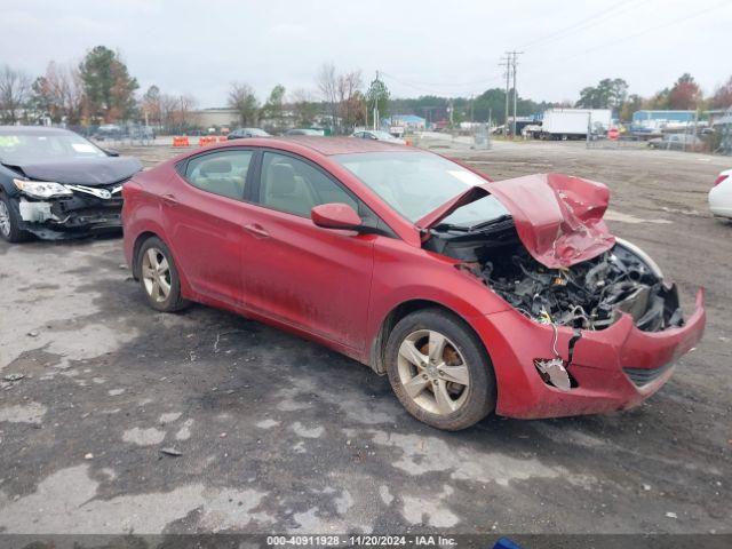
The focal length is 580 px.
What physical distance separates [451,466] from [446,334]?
69cm

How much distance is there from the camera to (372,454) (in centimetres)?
314

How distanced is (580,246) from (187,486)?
260cm

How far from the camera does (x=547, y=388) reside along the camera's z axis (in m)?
2.96

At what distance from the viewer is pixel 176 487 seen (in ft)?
9.38

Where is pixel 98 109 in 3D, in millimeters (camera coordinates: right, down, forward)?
(-32981, -20410, 71188)

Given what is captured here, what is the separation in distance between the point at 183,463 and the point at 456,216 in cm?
222

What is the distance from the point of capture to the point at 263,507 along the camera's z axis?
2.71 m

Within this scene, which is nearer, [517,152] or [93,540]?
[93,540]

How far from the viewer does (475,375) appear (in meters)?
3.10

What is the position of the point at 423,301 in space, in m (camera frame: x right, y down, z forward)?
(0.33, 0.16, 3.34)

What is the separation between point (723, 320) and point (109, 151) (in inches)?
350

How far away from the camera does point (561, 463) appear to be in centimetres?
309

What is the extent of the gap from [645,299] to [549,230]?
0.73m

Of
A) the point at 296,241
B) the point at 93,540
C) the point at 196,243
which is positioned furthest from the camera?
the point at 196,243

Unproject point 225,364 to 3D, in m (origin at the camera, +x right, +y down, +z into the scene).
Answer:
(-1.04, 0.67, 4.29)

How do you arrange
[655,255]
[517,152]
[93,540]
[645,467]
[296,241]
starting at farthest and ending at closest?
[517,152] > [655,255] > [296,241] > [645,467] > [93,540]

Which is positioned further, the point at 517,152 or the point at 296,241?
the point at 517,152

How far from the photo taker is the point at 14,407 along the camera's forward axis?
3650 millimetres

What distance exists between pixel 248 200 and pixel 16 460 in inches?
86.2

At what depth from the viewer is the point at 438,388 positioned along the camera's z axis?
3297 mm

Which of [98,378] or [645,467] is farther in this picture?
[98,378]

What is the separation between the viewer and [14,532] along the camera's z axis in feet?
8.37
